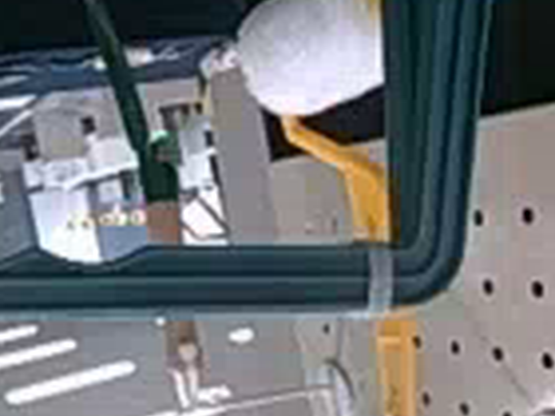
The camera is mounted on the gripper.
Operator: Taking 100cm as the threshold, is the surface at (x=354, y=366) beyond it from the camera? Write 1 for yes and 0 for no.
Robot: 0
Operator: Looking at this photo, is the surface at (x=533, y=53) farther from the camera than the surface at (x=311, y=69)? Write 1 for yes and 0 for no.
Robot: 1
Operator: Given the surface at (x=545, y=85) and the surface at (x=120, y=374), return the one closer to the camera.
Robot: The surface at (x=545, y=85)
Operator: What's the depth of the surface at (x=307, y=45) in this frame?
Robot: Approx. 26.8cm
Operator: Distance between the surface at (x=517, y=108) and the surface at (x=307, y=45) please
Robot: Approx. 10.9cm
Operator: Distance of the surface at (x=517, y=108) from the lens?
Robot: Approx. 33.7cm
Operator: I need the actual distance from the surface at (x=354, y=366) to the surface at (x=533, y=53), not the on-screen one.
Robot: Approx. 19.5cm
